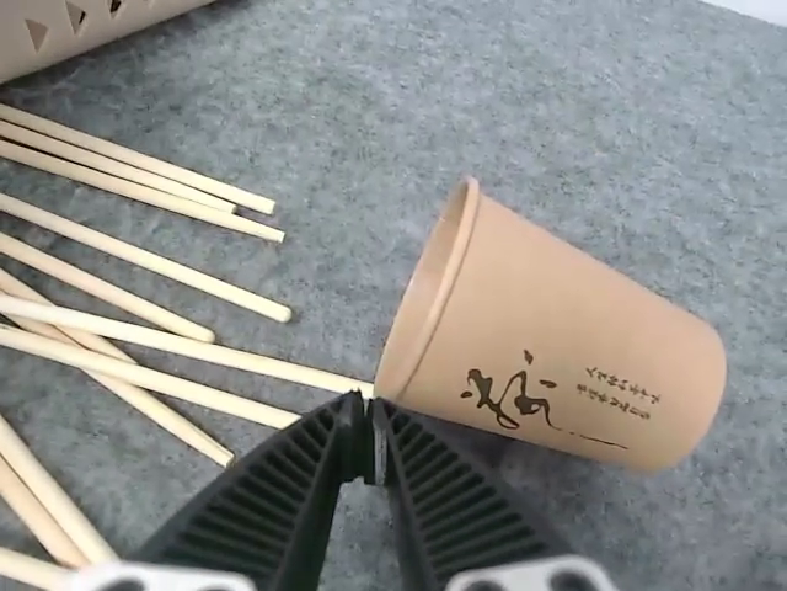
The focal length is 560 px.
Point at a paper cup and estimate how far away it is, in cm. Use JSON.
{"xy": [553, 346], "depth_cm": 12.7}
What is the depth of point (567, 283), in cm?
13.0
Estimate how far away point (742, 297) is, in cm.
19.1
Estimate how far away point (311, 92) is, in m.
0.202
